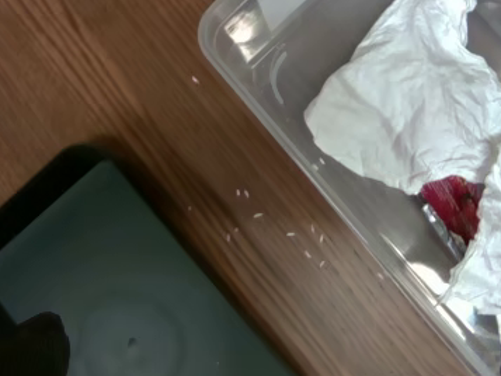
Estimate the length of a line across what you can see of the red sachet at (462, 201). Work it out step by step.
Physical size ~ 3.4 cm
Endpoints: (441, 218), (482, 186)
Size in pixels = sqrt((482 - 441)**2 + (218 - 186)**2) = 52 px
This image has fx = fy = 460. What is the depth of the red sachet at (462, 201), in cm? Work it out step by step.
Distance = focal length * physical size / size in pixels = 460 * 3.4 / 52 = 30.1 cm
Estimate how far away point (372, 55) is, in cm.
30.8
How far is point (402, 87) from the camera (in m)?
0.304
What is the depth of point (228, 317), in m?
0.348
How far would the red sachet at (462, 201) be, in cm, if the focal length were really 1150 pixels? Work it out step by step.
Distance = focal length * physical size / size in pixels = 1150 * 3.4 / 52 = 75.2 cm
